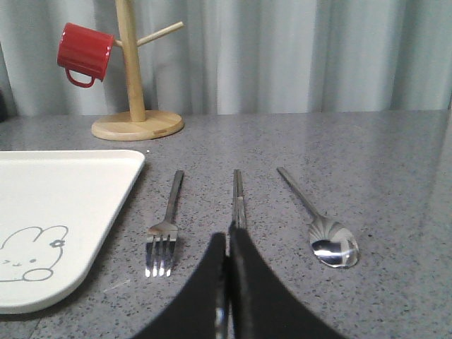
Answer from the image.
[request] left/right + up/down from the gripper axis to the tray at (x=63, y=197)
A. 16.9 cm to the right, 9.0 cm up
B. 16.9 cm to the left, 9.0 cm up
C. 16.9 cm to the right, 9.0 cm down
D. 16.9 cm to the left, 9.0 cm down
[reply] D
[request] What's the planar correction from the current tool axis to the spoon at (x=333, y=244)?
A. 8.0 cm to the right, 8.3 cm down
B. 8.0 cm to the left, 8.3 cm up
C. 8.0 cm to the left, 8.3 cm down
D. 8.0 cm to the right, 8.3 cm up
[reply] A
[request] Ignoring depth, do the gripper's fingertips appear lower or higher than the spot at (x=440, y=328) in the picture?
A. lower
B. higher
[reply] B
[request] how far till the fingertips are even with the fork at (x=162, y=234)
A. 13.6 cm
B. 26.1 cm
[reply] A
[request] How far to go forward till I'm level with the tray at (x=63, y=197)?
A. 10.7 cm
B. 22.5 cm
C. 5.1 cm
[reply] B
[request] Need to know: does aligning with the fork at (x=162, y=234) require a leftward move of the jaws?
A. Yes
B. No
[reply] A
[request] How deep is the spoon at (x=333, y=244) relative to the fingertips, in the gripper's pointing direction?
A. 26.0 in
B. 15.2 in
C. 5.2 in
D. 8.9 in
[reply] C
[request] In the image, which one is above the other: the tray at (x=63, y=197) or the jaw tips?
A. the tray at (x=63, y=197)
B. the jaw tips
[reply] A
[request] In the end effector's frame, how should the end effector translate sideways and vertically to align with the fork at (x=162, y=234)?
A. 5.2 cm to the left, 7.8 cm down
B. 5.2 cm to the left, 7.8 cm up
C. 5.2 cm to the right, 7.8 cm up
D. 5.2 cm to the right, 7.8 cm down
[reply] A
